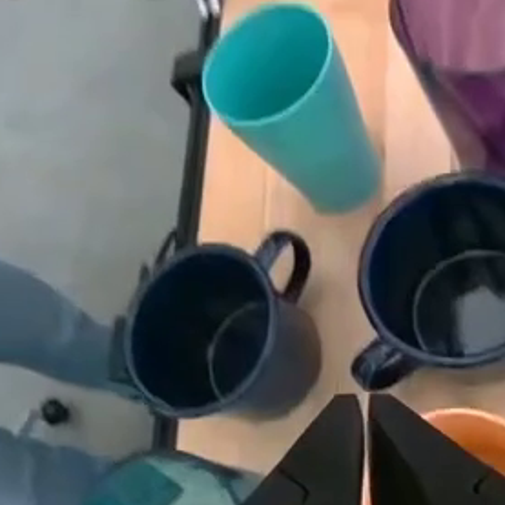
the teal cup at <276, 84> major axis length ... 13.3 cm
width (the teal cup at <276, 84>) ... 6.7 cm
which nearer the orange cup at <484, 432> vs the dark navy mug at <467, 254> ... the orange cup
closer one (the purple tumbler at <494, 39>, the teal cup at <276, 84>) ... the purple tumbler
